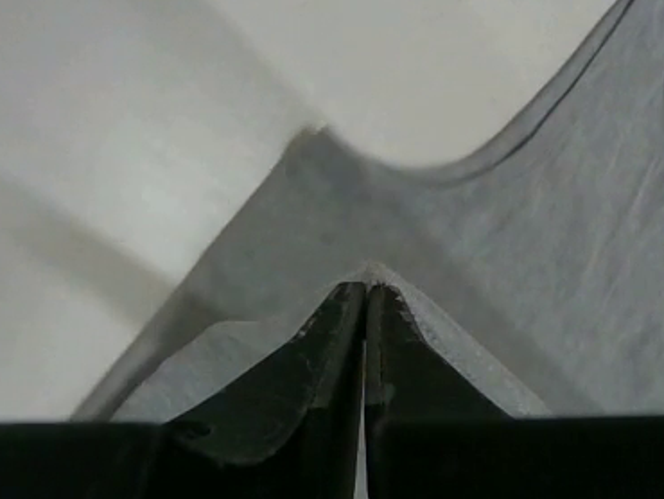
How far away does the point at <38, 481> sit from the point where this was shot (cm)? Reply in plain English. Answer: Looks like 3.4 cm.
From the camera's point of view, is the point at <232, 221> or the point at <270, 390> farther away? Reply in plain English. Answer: It's the point at <232, 221>.
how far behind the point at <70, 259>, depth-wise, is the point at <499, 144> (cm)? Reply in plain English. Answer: Looks like 8.4 cm.
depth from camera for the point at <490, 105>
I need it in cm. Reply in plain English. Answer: 32.8 cm from the camera.
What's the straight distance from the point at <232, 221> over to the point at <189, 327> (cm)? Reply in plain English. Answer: That's roughly 4.3 cm.
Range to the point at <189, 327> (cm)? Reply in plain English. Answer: Looks like 27.1 cm.
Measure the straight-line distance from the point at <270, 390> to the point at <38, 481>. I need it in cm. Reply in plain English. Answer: Roughly 5.7 cm.
